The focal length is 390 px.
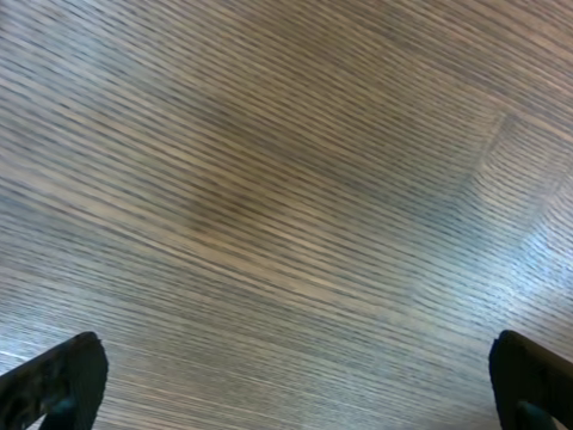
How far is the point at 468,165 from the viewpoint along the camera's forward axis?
14.8cm

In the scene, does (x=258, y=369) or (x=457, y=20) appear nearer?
(x=457, y=20)

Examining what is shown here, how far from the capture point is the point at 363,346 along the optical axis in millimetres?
160

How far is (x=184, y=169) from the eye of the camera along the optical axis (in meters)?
0.14

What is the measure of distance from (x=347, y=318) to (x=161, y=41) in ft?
0.40

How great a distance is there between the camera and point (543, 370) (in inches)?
2.87

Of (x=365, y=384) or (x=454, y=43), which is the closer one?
(x=454, y=43)

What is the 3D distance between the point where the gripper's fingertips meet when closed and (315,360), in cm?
7.0

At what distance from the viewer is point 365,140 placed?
0.465ft

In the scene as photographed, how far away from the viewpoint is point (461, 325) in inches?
6.44

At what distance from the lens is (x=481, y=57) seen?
0.459 ft

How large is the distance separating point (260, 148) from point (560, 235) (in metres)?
0.13

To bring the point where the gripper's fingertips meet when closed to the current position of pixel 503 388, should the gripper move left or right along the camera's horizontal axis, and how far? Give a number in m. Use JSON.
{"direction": "right", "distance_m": 0.048}

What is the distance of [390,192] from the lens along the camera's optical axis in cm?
14.7

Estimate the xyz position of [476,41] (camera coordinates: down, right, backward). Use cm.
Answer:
(-6.3, 7.0, -13.8)

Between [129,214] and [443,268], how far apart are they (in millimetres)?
123

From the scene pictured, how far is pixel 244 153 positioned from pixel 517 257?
12.1 centimetres

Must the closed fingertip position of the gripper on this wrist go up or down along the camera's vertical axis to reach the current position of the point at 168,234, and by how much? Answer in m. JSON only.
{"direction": "up", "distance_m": 0.027}

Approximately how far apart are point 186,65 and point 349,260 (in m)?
0.09

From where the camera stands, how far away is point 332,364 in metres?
0.16

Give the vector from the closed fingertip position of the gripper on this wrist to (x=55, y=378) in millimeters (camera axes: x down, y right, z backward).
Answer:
(-1, -49, 16)

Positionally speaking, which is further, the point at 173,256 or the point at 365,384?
the point at 365,384

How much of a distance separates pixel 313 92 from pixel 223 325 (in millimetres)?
93

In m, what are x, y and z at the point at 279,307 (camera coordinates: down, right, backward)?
(0.036, -0.002, -0.152)

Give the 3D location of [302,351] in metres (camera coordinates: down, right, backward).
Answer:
(0.056, 0.007, -0.157)
